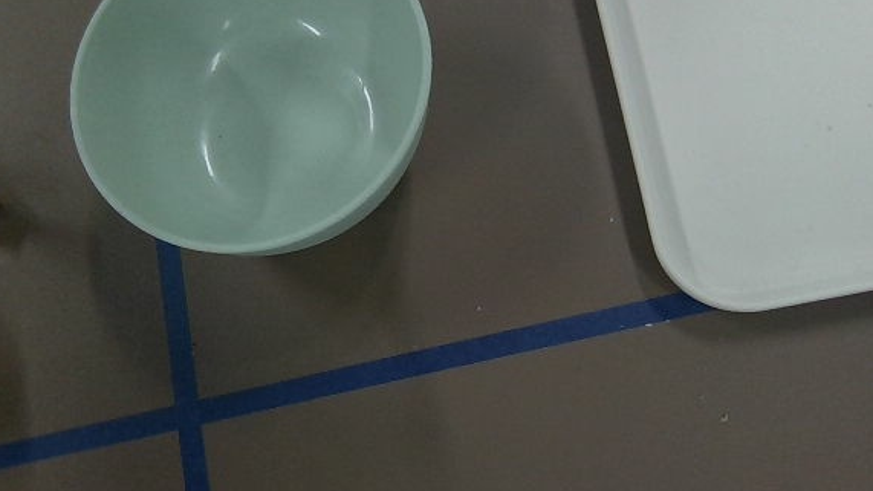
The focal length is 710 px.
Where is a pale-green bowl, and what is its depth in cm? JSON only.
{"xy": [253, 78], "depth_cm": 30.6}
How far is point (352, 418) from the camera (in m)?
0.286
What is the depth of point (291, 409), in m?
0.289
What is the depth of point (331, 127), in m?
0.303
